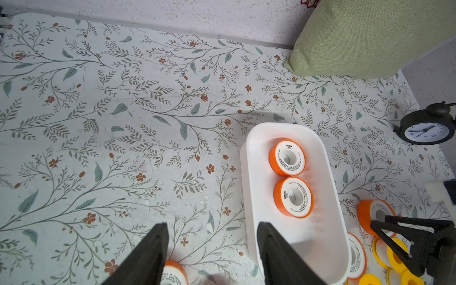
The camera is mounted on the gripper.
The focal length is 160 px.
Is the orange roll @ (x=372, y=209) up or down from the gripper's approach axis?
down

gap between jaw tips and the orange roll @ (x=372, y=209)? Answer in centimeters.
40.8 centimetres

